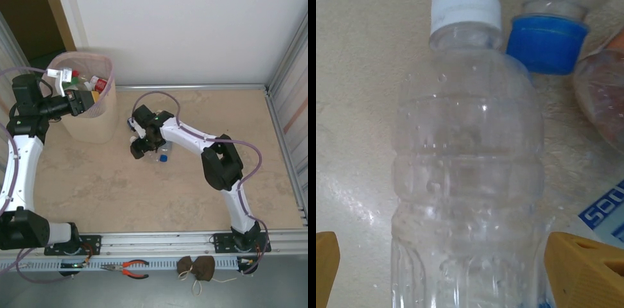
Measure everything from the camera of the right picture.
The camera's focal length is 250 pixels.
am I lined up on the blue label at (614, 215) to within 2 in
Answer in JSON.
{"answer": false}

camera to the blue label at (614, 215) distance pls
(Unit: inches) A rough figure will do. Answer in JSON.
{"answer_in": 4}

